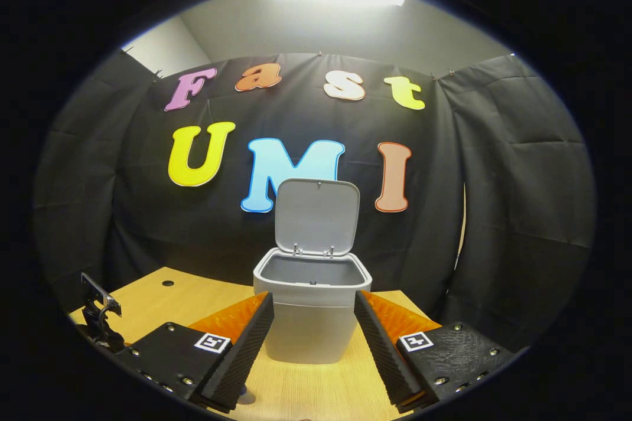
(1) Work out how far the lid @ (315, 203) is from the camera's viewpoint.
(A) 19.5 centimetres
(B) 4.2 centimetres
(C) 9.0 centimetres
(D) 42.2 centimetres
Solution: (D) 42.2 centimetres
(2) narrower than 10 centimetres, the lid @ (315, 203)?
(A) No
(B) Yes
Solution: (A) No
